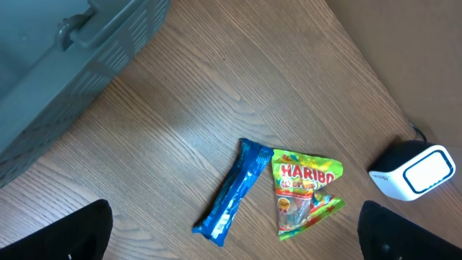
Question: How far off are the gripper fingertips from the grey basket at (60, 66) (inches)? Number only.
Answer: 6.2

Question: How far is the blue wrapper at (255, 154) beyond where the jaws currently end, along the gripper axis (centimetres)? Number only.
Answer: 27.8

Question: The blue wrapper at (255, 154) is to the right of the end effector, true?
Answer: Yes.

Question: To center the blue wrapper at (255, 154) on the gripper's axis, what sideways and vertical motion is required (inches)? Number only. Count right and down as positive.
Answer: 1.6, 5.7

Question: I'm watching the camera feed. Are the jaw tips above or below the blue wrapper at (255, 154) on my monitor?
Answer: Below.

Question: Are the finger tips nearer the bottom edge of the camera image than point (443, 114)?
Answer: Yes.

